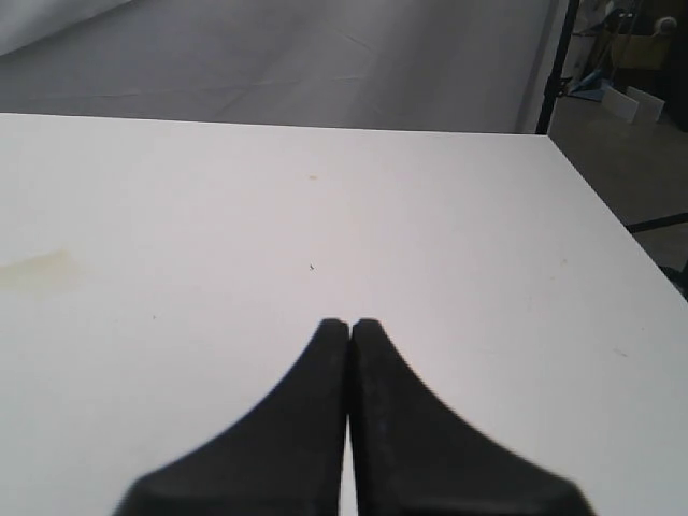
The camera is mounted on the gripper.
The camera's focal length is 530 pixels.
- Where along the depth axis is pixel column 671, row 26, counting from the camera?
A) 304 cm
B) 156 cm
C) 594 cm
- A) 304 cm
- How much further away from here is pixel column 317, row 158 than pixel column 522, row 433?
A) 29 cm
B) 16 cm
C) 8 cm
D) 4 cm
- A) 29 cm
- I'd like the distance from the camera to pixel column 615, row 304.
A) 43 cm
B) 22 cm
C) 85 cm
- A) 43 cm
- Is pixel column 410, row 382 nearer to the point the photo was taken from than pixel column 599, row 146?
A) No
B) Yes
- B) Yes
- Please report the distance between the lens and pixel column 473, row 411.
A) 9 cm
B) 63 cm
C) 33 cm
D) 17 cm
- C) 33 cm
- Not the pixel distance, the real one: how far is pixel column 615, row 304 from pixel column 671, row 26?
A) 232 cm
B) 334 cm
- B) 334 cm
- Tell me how far it is between pixel column 317, row 158 and pixel column 410, row 382.
A) 54 cm
B) 538 cm
C) 250 cm
D) 116 cm
- A) 54 cm
